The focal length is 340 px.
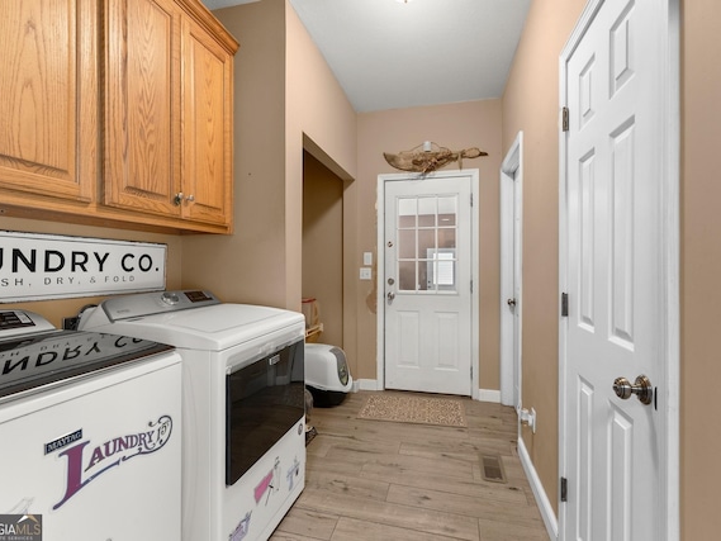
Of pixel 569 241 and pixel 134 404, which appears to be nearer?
pixel 134 404

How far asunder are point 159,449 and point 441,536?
4.28 ft

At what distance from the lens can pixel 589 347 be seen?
3.86ft

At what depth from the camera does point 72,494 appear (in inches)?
32.8

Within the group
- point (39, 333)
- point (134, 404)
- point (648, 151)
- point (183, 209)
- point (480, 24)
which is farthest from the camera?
point (480, 24)

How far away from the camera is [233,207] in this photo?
6.43ft

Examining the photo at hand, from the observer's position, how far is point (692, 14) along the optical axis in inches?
26.5

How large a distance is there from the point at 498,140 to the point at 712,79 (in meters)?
2.62

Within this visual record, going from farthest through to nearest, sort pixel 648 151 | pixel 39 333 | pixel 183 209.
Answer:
pixel 183 209, pixel 39 333, pixel 648 151

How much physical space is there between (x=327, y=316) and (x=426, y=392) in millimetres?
1225

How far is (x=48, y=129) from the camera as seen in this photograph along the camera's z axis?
108 cm

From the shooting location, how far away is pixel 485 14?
200 cm

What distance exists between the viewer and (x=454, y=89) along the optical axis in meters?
2.88

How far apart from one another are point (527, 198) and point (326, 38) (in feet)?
5.48

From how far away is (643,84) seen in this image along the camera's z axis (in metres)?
0.85

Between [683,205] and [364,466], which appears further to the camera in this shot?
[364,466]

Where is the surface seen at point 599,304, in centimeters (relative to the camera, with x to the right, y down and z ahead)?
(79, 11, 110)

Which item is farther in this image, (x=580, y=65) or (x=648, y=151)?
(x=580, y=65)

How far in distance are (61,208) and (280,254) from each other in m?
0.93

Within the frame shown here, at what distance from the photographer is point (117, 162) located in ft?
4.28

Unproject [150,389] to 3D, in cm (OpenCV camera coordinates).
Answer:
(-64, 37, 106)

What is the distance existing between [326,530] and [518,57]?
3.00 metres

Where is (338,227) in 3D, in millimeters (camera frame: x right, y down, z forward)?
(-213, -437, 3471)
